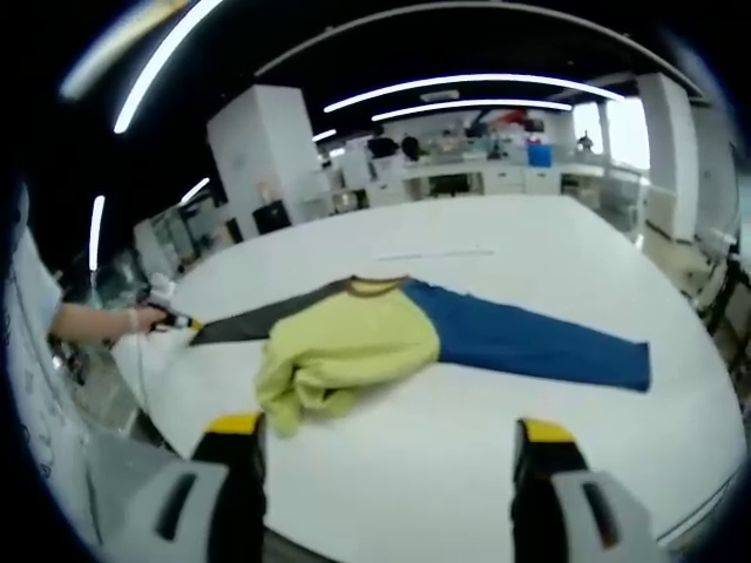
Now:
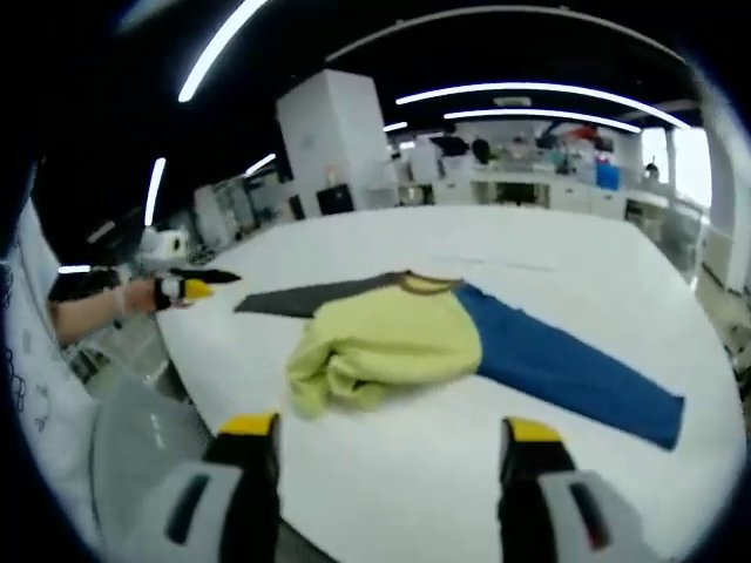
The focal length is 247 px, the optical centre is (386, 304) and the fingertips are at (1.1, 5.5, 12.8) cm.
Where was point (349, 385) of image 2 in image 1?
[319, 396]
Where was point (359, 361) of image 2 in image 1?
[324, 371]
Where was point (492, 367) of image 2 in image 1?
[452, 353]
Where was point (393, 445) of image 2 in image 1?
[374, 444]
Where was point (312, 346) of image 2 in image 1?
[275, 365]
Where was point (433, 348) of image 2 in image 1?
[392, 346]
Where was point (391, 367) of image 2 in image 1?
[356, 371]
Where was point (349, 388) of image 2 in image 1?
[319, 399]
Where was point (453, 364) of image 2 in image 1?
[414, 357]
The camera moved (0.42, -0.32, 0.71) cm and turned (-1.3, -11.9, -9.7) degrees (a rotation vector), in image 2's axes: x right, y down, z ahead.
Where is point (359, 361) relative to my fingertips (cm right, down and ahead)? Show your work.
In image 1: (324, 371)
Lens distortion: small
With the camera's turn undone = (324, 371) rotated by (1.3, 11.9, 9.7) degrees = (367, 356)
Parallax in x = 367 - 359 = 8 px, too small to triangulate
Estimated depth ≈ 27.0 cm
Right of the camera ≈ -3.0 cm
Down from the camera ≈ 6.4 cm
From the fingertips = (right, down, depth) - fingertips = (-3.0, 6.4, 27.0) - (1.1, 5.5, 12.8) = (-4.1, 0.9, 14.2) cm
Would closing now pinch that exact spot? no
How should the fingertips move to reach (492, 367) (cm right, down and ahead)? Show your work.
In image 1: (452, 353)
Lens distortion: small
With the camera's turn undone = (452, 353) rotated by (1.3, 11.9, 9.7) degrees = (501, 367)
Parallax in x = 501 - 492 = 9 px, too small to triangulate
Estimated depth ≈ 27.3 cm
Right of the camera ≈ 12.9 cm
Down from the camera ≈ 7.6 cm
From the fingertips = (right, down, depth) - fingertips = (12.9, 7.6, 27.3) - (1.1, 5.5, 12.8) = (11.8, 2.1, 14.5) cm
Would closing now pinch that exact spot? no
